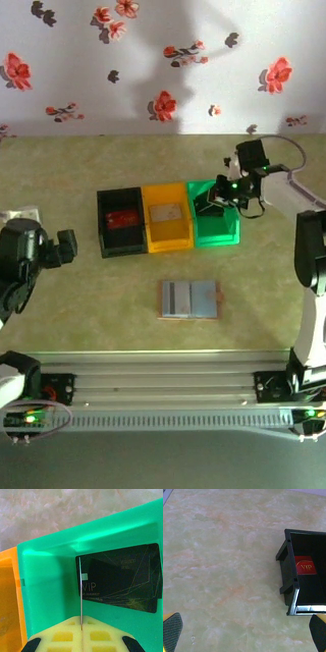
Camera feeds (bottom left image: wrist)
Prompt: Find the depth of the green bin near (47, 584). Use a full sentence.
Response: Seen from the camera, the green bin near (47, 584) lies at a depth of 131 mm.

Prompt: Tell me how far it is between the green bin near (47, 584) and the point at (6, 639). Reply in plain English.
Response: Straight-line distance, the green bin near (47, 584) to the point at (6, 639): 151 mm.

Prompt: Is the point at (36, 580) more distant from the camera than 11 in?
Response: no

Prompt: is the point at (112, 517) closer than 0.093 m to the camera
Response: yes

